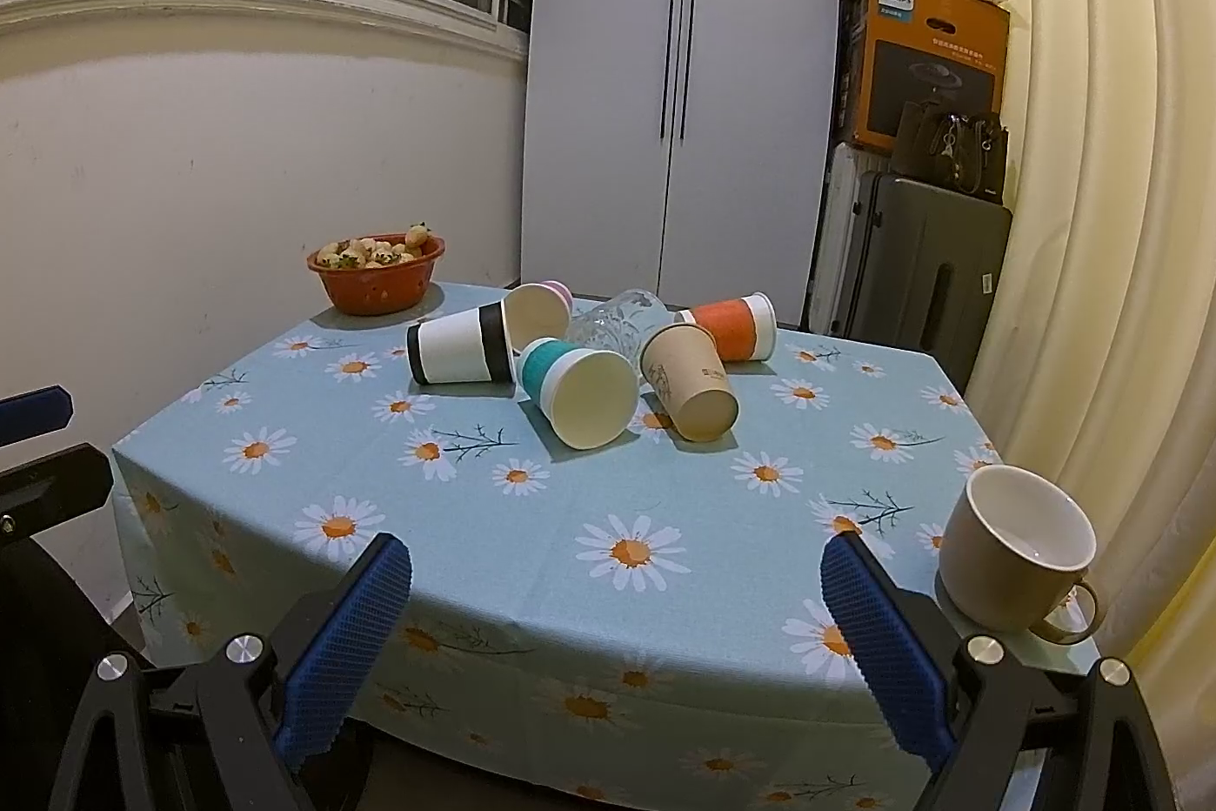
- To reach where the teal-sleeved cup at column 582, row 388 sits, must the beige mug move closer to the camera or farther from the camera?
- farther
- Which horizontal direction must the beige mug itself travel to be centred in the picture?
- left
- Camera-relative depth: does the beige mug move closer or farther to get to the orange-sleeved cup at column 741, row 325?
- farther
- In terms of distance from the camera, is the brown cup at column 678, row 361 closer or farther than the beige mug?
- farther
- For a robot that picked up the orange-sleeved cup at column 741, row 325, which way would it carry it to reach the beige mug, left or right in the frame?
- right
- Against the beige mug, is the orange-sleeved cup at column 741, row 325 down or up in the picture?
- up
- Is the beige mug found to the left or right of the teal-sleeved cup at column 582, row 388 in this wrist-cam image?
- right
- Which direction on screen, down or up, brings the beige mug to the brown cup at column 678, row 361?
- up
